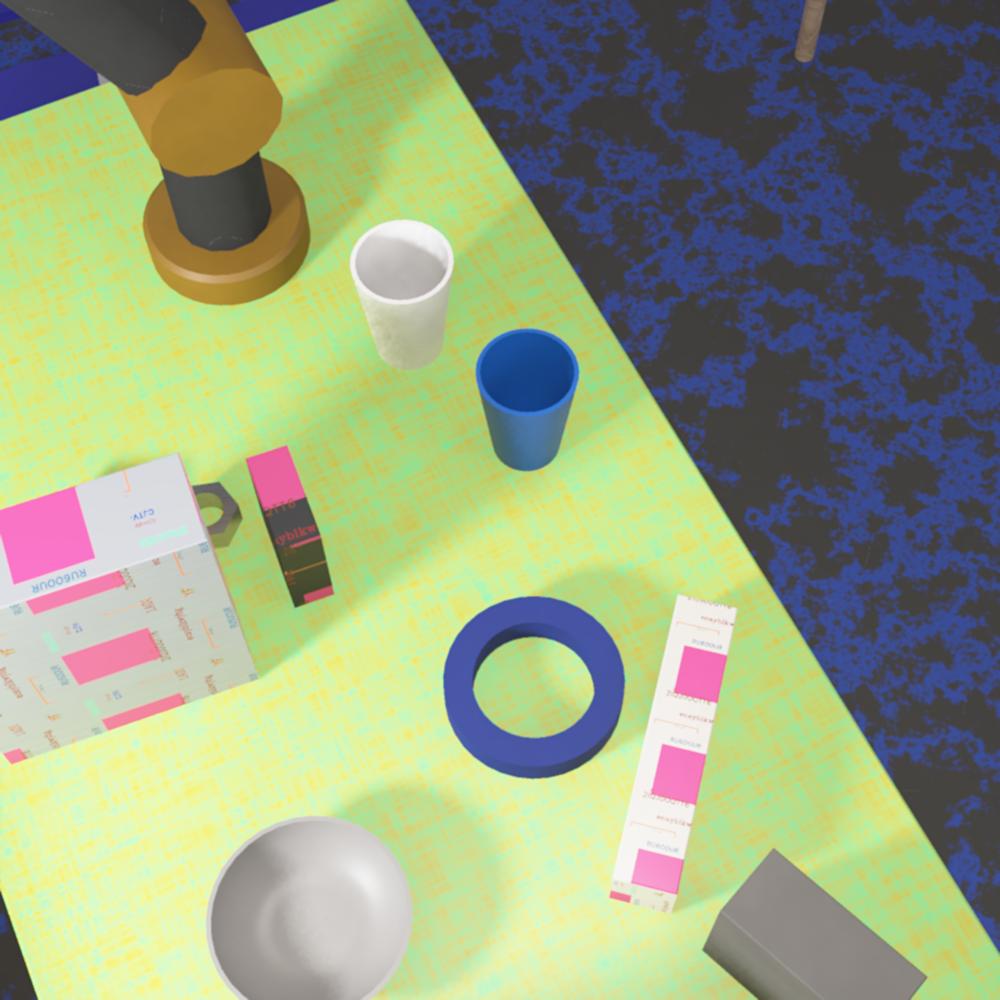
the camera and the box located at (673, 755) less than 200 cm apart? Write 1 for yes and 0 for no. 1
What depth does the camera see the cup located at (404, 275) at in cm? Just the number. 112.2
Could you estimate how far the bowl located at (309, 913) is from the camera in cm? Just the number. 95.8
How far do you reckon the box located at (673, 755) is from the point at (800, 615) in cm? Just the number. 107.8
